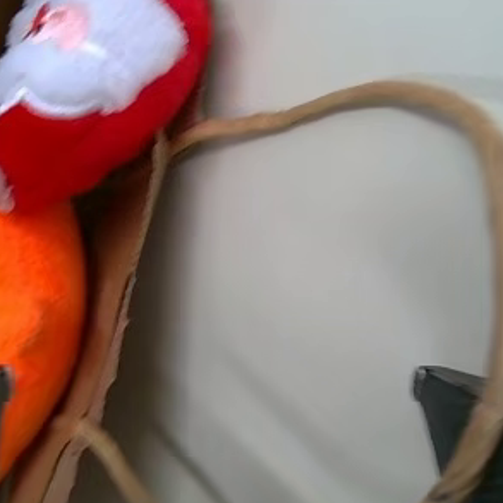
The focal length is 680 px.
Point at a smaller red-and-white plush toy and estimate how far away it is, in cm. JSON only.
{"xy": [109, 35], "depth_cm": 14.5}
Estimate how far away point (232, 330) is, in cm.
15.4
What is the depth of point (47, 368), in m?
0.146
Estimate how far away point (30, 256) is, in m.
0.152
